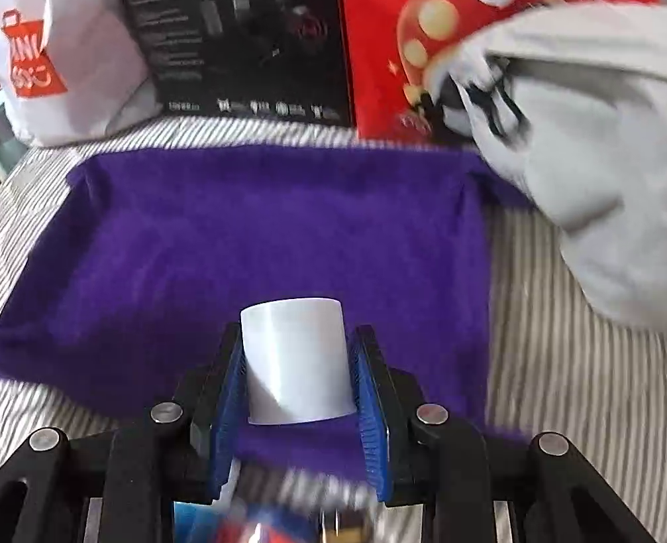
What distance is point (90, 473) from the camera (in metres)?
0.064

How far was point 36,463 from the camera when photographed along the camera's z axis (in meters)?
0.056

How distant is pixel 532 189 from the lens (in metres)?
0.197

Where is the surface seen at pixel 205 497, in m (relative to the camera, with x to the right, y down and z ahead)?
(-0.023, 0.044, 0.067)

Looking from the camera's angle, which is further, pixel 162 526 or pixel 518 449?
pixel 518 449

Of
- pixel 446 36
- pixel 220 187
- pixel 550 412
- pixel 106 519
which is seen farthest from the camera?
pixel 220 187

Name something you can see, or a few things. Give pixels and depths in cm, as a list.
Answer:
- white cylinder (295, 361): 10.5 cm

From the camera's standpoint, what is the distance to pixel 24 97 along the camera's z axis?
31.2cm

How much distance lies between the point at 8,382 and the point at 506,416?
1.166 feet

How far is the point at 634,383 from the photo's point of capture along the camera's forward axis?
0.659 feet

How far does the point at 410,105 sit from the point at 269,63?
128 millimetres

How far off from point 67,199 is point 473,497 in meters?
0.362

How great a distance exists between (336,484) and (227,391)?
141 millimetres

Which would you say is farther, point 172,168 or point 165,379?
point 172,168

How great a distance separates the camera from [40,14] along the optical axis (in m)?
0.242

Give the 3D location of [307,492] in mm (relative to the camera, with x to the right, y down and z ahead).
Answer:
(-12, 119, 197)

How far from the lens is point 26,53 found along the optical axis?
263mm

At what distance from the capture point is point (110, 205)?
318 mm
